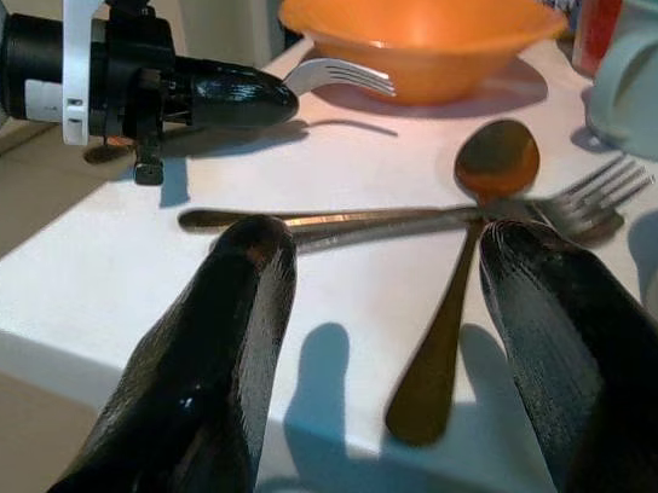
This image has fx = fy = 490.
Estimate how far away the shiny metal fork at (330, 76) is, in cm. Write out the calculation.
Real span ≈ 5.6 cm
Opposite edges: (287, 76), (388, 77)
Span in pixels = √((388 - 287)² + (77 - 76)²) = 101 px
Distance from the camera = focal length × real span / span in pixels = 490 × 5.6 / 101 = 27.2 cm
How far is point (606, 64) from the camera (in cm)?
23.9
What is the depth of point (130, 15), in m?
0.212
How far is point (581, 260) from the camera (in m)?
0.077
